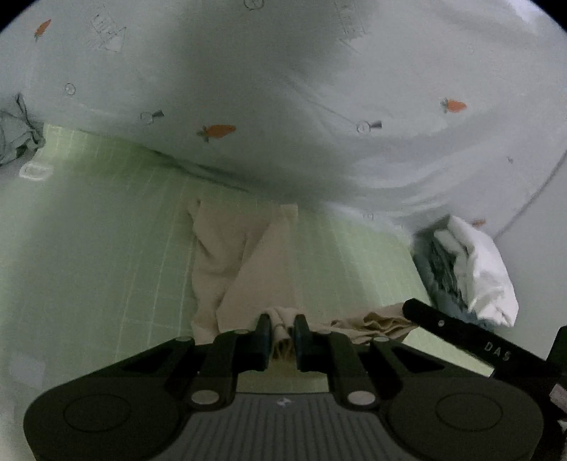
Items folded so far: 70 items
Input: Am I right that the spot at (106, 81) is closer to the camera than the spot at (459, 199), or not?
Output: Yes.
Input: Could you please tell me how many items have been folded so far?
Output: 70 items
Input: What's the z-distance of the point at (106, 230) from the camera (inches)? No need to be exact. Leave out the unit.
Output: 13
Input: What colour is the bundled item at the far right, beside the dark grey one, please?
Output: White
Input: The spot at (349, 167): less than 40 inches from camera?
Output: Yes.
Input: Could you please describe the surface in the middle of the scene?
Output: It is a smooth, flat, pale green surface.
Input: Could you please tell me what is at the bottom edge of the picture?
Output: A black gripper
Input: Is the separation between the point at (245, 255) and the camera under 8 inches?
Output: No.
